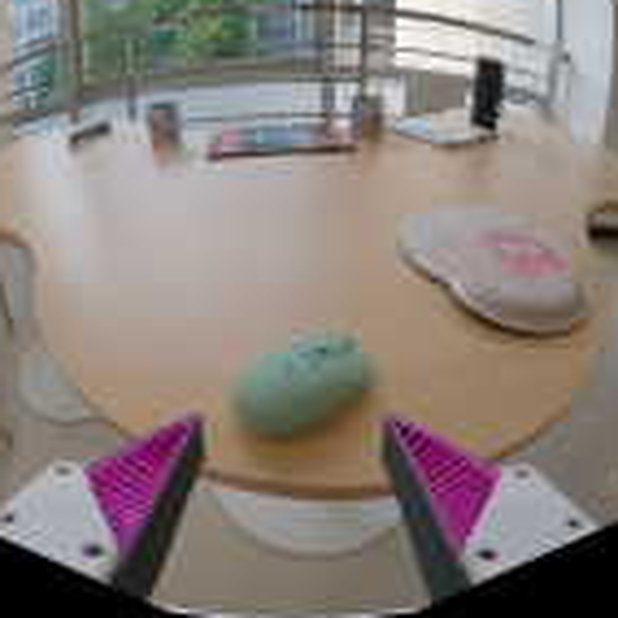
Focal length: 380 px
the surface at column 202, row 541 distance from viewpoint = 81.3 centimeters
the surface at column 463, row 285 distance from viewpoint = 34.0 centimeters
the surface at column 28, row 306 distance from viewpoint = 149.5 centimeters
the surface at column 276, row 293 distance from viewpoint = 34.9 centimeters
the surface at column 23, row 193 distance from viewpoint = 57.6 centimeters
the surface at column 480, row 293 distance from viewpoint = 32.5 centimeters
